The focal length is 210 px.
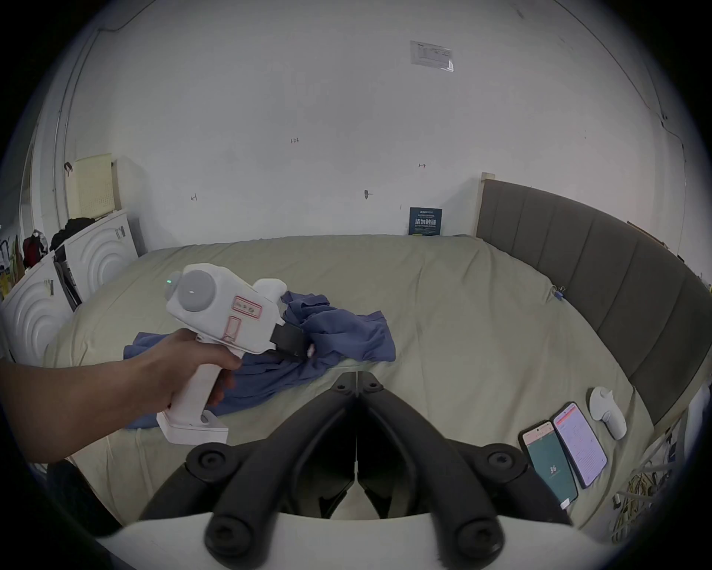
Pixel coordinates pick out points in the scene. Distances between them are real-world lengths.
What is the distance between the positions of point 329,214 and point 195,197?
805mm

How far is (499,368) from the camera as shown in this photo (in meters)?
0.299

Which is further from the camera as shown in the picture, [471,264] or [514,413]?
[471,264]

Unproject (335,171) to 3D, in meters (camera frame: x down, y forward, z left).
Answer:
(-0.539, 0.901, 0.098)

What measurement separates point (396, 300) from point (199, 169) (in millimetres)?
1219

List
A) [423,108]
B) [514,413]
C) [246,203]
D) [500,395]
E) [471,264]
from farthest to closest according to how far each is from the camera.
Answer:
[246,203] > [423,108] > [471,264] > [500,395] > [514,413]

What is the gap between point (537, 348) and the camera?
0.312 m

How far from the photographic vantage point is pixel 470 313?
42.6cm

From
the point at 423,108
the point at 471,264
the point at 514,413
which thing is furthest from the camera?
the point at 423,108

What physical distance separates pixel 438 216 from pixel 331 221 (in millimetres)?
555

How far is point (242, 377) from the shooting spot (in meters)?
0.270

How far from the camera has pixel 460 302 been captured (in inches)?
18.18

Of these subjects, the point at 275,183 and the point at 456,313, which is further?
the point at 275,183

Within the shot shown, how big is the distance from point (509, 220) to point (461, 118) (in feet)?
1.900

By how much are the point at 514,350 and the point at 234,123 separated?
1.379 meters

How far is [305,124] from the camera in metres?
0.777

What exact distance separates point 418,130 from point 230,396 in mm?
1157

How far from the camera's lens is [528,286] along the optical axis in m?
0.478

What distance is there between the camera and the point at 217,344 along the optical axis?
6.31 inches

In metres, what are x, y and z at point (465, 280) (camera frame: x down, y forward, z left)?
(-0.013, 0.541, -0.306)

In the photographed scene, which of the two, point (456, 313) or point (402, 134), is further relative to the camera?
point (402, 134)

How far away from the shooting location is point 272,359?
0.291 metres

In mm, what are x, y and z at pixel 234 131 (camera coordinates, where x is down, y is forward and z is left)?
(-772, 757, 612)
